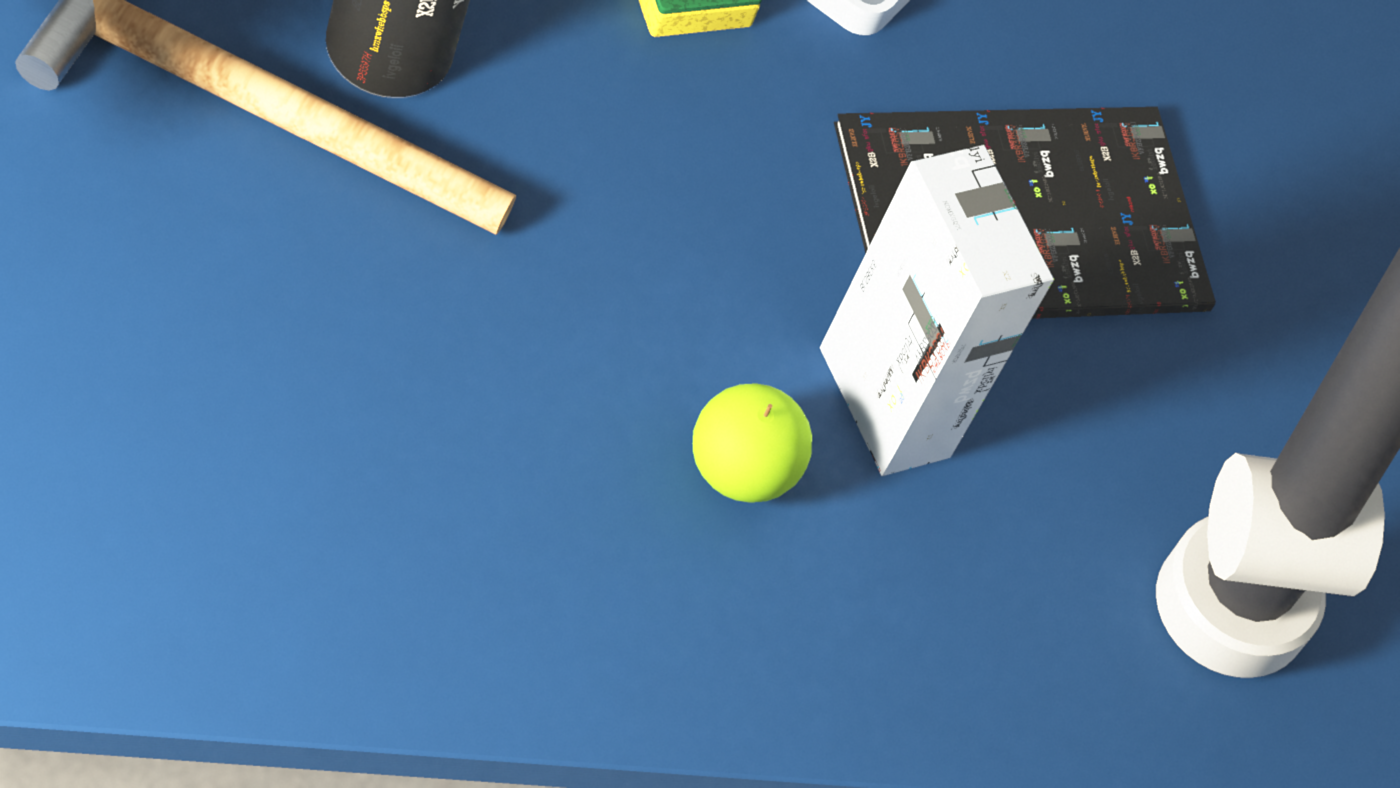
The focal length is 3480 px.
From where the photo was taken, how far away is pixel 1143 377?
2.002 metres

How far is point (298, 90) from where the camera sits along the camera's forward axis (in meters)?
1.940

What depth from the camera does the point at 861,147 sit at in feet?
6.657

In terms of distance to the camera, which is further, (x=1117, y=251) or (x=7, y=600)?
(x=1117, y=251)

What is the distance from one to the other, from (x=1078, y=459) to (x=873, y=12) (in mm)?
304

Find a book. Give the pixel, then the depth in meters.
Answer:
(1064, 193), 2.046 meters

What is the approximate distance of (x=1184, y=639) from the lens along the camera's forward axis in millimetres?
1902

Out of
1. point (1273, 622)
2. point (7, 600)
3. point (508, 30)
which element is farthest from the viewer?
point (508, 30)

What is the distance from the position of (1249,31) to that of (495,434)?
583 millimetres

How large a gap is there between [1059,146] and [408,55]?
397mm

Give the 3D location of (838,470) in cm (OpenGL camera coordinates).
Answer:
(7.7, -4.2, -192.2)

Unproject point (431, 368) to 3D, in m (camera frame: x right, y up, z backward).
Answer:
(-0.146, 0.014, -1.896)

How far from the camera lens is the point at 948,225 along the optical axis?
5.868ft

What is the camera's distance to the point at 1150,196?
81.09 inches

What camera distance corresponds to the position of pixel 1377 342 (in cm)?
171.3

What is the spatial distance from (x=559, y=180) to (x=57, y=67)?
28.7cm

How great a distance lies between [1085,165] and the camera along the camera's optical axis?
2060mm

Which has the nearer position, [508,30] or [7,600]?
[7,600]
